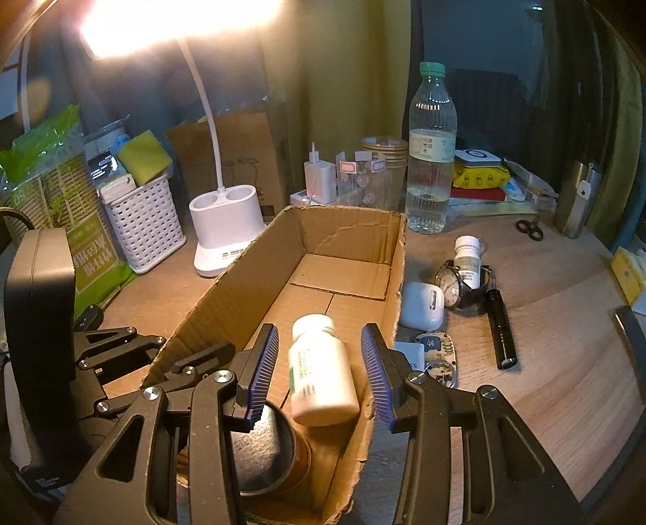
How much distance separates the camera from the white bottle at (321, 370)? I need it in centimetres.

Measured from the camera, the white bottle at (321, 370) is 14.1 cm away.

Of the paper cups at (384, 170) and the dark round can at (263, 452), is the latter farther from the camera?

No

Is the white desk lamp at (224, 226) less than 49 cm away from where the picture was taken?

Yes

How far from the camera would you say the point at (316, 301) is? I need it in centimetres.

The z-distance from the camera to the point at (316, 301) is 24.3 cm.

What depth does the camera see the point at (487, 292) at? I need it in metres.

Measured from the camera, the point at (487, 292) is 0.215 m away.

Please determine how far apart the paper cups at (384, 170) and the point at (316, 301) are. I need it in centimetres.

The straight-line distance between the paper cups at (384, 170) and the point at (316, 301) is 18.0 cm.

